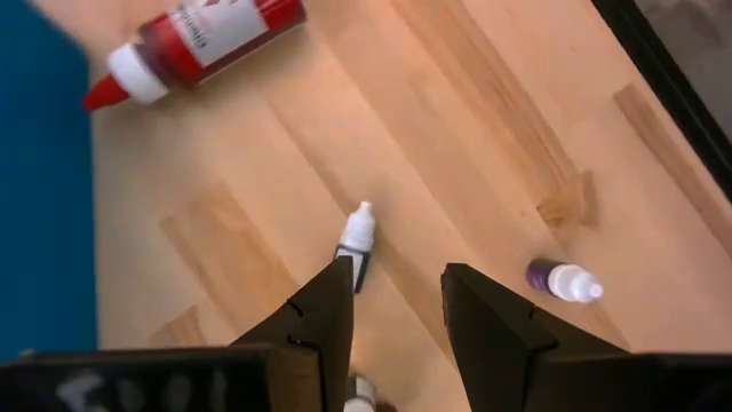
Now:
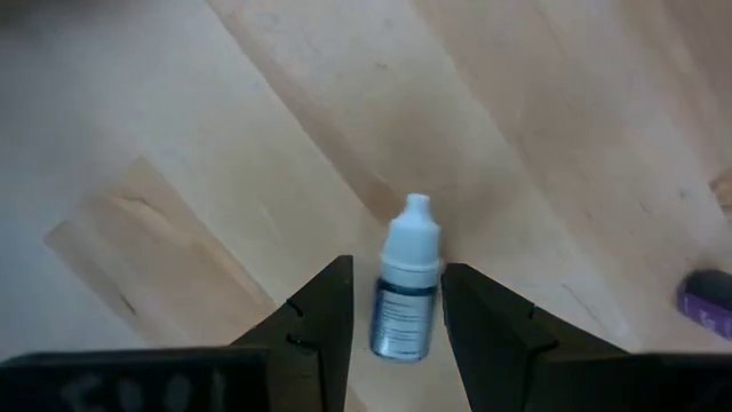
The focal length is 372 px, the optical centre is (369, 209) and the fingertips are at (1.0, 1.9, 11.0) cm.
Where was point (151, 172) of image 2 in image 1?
[226, 189]
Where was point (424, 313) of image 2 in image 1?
[361, 264]
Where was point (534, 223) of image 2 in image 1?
[438, 224]
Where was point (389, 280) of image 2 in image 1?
[344, 244]
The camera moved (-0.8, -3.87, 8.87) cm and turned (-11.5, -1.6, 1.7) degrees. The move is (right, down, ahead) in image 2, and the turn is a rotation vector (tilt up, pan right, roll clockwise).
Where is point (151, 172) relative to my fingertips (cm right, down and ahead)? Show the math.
In image 1: (226, 189)
Lens distortion: small
Without the rotation = (226, 189) rotated by (11.5, 1.6, -1.7) degrees = (232, 117)
Shift in x = 232 - 151 = 81 px
Pixels from centre = 232 - 369 = -137 px
Depth = (focal length * move right - pixels from centre * move ahead) / shift = (372 * (-0.8) - (-137) * 8.87) / 81 = (-297.6 - (-1215.19)) / 81 = 917.59 / 81 = 11.3 cm
Right of the camera = (x - centre x) * depth / focal length = (151 - 369) * 11.3 / 372 = -6.6 cm
Down from the camera = (y - centre y) * depth / focal length = (172 - 209) * 11.3 / 372 = -1.1 cm
From the fingertips = (right, down, depth) - fingertips = (-6.6, -1.1, 11.3) - (1.0, 1.9, 11.0) = (-7.6, -3.0, 0.3) cm
Would the fingertips close on that exact spot? no
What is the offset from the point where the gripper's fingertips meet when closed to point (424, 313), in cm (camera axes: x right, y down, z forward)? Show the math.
In image 1: (361, 264)
Lens distortion: small
Without the rotation = (361, 264) rotated by (11.5, 1.6, -1.7) degrees = (372, 189)
Shift in y = 189 - 313 = -124 px
Pixels from centre = 189 - 209 = -20 px
Depth = (focal length * move down - pixels from centre * move ahead) / shift = (372 * (-3.87) - (-20) * 8.87) / (-124) = (-1439.64 - (-177.4)) / (-124) = -1262.24 / (-124) = 10.2 cm
Right of the camera = (x - centre x) * depth / focal length = (424 - 369) * 10.2 / 372 = 1.5 cm
Down from the camera = (y - centre y) * depth / focal length = (313 - 209) * 10.2 / 372 = 2.9 cm
From the fingertips = (right, down, depth) - fingertips = (1.5, 2.9, 10.2) - (1.0, 1.9, 11.0) = (0.5, 1.0, -0.8) cm
Would the fingertips close on that exact spot? yes
